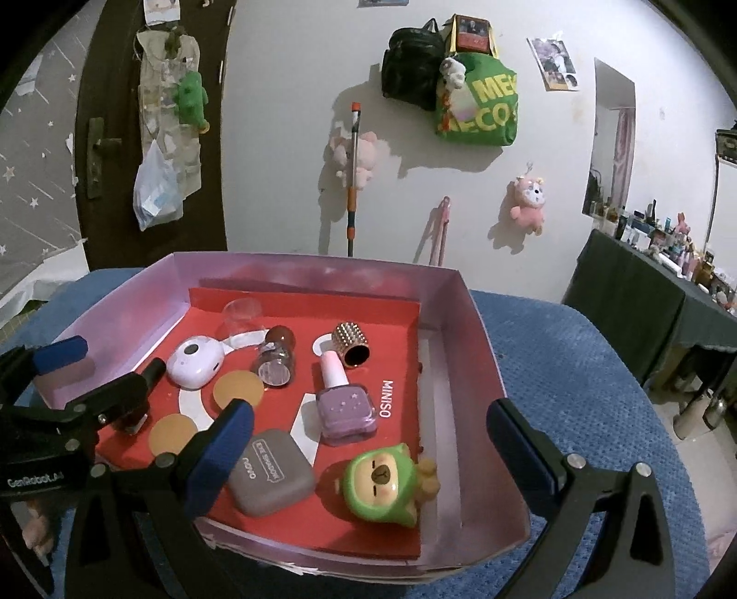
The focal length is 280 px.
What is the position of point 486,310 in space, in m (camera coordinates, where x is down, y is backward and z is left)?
(-0.012, -0.326, -0.144)

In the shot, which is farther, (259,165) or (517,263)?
(517,263)

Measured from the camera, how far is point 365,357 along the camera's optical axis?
225mm

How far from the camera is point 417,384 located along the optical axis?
212 millimetres

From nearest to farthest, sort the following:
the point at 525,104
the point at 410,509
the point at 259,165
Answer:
the point at 410,509 < the point at 525,104 < the point at 259,165

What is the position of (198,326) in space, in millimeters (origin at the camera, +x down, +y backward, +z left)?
(7, -260, 180)

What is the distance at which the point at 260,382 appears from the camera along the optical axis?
0.188 m

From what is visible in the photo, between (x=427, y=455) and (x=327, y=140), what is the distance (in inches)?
48.01

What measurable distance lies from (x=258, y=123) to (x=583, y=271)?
1695 mm

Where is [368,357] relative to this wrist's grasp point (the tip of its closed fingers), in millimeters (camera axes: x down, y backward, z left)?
(-7, -94, 1)

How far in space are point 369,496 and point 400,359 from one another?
0.133 m

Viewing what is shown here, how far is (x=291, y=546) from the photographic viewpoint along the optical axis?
107mm

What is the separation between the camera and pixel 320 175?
3.626 feet

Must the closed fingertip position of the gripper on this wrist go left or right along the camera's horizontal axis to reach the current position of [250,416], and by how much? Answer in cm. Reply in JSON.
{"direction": "left", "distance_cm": 4.8}

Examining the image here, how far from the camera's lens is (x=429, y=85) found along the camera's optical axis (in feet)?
2.373

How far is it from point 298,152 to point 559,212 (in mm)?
1215

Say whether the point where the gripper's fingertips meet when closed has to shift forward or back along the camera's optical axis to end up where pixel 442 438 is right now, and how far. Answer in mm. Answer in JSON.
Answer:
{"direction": "forward", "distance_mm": 46}

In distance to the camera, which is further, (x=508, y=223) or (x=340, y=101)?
(x=508, y=223)

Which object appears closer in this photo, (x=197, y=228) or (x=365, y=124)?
(x=365, y=124)

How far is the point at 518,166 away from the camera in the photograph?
3.138 ft

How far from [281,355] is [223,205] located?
1.362m

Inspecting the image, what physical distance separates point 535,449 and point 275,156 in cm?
134.9

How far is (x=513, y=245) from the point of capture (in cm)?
115.5

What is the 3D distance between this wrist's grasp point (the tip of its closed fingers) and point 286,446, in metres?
0.062

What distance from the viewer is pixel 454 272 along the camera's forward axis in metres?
0.241

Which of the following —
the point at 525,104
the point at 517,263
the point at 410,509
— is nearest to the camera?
the point at 410,509

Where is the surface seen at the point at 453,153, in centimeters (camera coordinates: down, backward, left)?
(-68.4, -98.0, -34.6)
